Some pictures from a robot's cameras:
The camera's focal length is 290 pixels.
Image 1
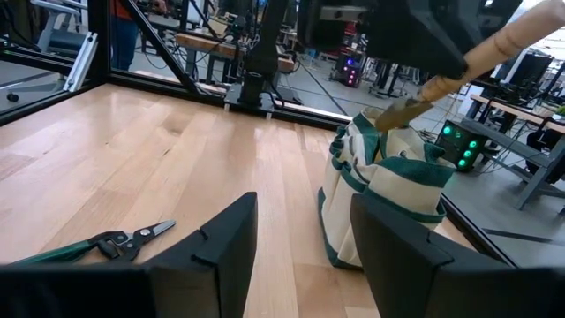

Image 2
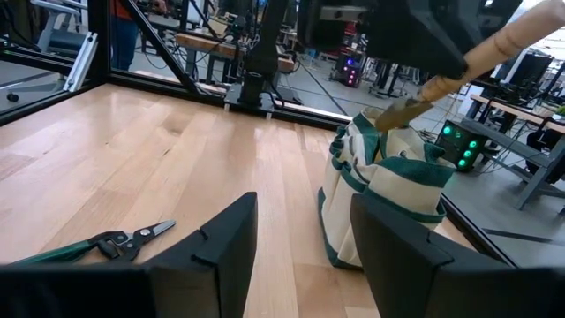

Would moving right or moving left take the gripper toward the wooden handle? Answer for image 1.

right

